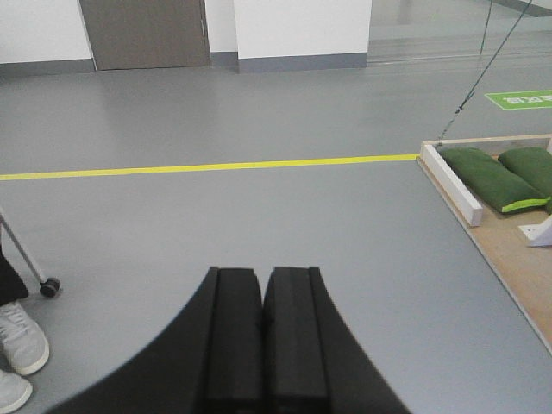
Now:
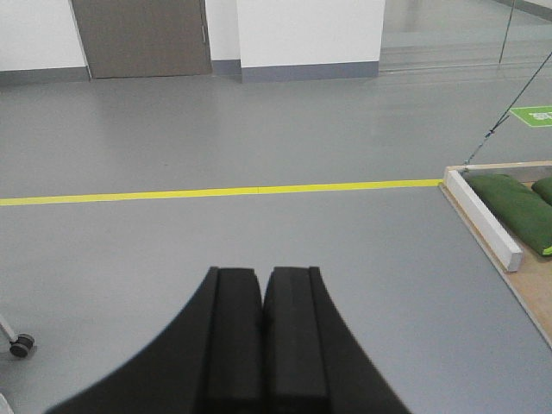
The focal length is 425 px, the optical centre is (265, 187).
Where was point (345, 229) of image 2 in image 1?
[331, 196]
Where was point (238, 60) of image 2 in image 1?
[236, 52]
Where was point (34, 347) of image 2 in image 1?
[60, 288]
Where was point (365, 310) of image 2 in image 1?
[345, 258]
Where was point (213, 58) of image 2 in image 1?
[212, 50]
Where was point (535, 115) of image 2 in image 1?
[508, 99]
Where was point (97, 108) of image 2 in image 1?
[103, 96]
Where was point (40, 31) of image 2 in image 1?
[49, 25]
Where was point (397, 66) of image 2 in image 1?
[384, 58]
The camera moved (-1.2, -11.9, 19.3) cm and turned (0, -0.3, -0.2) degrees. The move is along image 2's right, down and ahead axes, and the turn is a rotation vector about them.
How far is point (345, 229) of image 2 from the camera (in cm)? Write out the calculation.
Same point in image 1: (331, 196)
Lens distortion: small
Without the rotation = (331, 196) rotated by (0, 0.3, 0.2) degrees = (333, 196)
Parallax in y = 196 - 229 = -33 px
Pixels from centre = 196 - 187 = 9 px
Depth = (focal length * move down - pixels from centre * move ahead) / parallax = (425 * (-11.9) - 9 * 19.3) / (-33) = (-5057.5 - 173.7) / (-33) = -5231.2 / (-33) = 158.5 cm
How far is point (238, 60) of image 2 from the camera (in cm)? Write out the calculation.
Same point in image 1: (236, 52)
Lens distortion: small
Without the rotation = (236, 52) rotated by (0, 0.3, 0.2) degrees = (239, 52)
Parallax in y = 52 - 60 = -8 px, too small to triangulate
Estimated depth ≈ 316.9 cm
